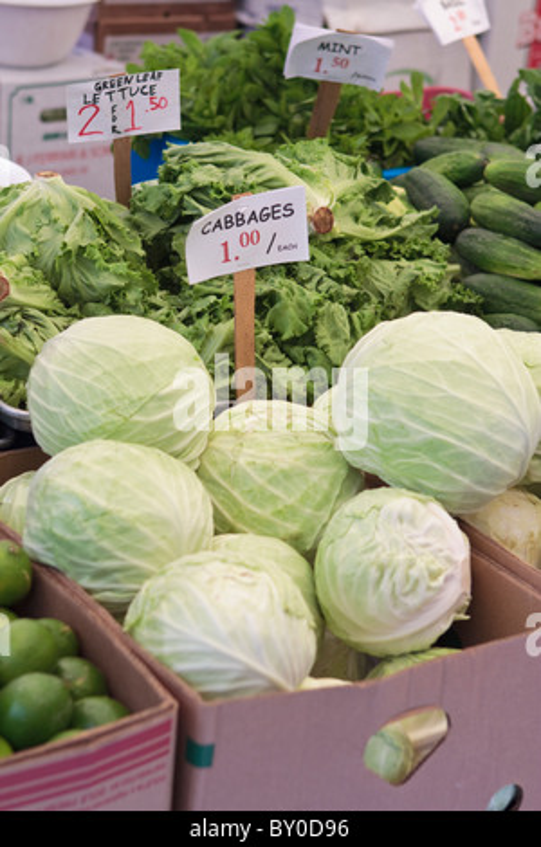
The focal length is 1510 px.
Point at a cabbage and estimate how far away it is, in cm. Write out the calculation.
Pixel: (226, 626)
Endpoints: (136, 599), (314, 653)
Span in pixels = √((314 - 136)² + (653 - 599)²) = 186 px
Real span ≈ 14.9 cm
Distance = focal length × real span / span in pixels = 1510 × 14.9 / 186 = 121.0 cm
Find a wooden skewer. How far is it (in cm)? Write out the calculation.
Pixel: (482, 65)
Endpoints: (467, 36), (500, 98)
Span in pixels = √((500 - 467)² + (98 - 36)²) = 70 px
Real span ≈ 10.2 cm
Distance = focal length × real span / span in pixels = 1510 × 10.2 / 70 = 220.0 cm
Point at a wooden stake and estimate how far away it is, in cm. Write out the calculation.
Pixel: (244, 330)
Endpoints: (244, 195), (246, 399)
Span in pixels = √((246 - 244)² + (399 - 195)²) = 204 px
Real span ≈ 20.6 cm
Distance = focal length × real span / span in pixels = 1510 × 20.6 / 204 = 152.5 cm
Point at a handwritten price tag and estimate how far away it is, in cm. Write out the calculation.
Pixel: (249, 235)
Endpoints: (186, 260), (305, 213)
Span in pixels = √((305 - 186)² + (260 - 213)²) = 128 px
Real span ≈ 12.6 cm
Distance = focal length × real span / span in pixels = 1510 × 12.6 / 128 = 148.6 cm
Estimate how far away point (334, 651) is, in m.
1.333
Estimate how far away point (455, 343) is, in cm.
135.7
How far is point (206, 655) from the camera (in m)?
1.190
